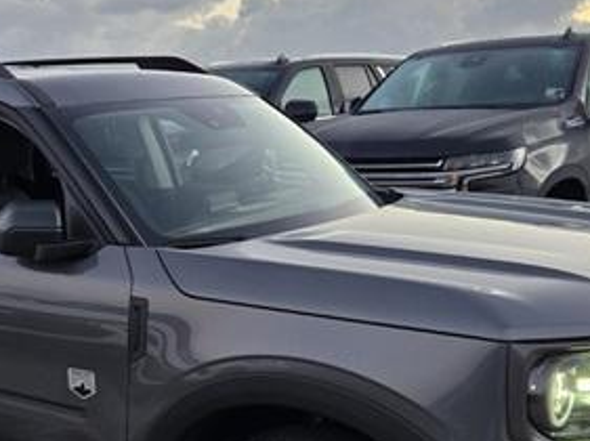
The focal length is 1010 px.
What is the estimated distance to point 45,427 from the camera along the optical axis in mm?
3240

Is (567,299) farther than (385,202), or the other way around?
(385,202)

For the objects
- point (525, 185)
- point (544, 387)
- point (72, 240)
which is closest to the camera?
point (544, 387)

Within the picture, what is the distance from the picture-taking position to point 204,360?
286cm

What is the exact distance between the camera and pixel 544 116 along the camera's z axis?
742 cm

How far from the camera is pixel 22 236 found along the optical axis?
119 inches

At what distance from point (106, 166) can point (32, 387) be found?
0.77 meters

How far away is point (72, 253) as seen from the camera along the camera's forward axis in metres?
3.09

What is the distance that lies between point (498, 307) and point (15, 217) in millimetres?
1453

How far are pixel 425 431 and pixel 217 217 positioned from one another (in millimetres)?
1123

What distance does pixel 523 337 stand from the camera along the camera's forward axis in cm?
251

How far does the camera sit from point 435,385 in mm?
2555

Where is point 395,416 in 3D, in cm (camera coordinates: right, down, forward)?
(25, 50, 258)

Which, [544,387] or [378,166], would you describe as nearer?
[544,387]

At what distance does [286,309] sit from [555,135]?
5030mm

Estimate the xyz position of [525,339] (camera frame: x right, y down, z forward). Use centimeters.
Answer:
(55, 29, 251)

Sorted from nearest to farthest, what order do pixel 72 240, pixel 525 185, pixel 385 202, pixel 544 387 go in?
pixel 544 387
pixel 72 240
pixel 385 202
pixel 525 185

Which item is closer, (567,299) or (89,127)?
(567,299)

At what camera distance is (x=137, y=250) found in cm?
307

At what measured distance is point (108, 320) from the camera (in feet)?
9.98

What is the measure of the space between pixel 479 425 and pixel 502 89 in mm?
5791

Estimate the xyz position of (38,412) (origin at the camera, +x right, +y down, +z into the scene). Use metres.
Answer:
(-0.84, 0.63, 3.24)

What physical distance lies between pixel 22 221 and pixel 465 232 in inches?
56.3
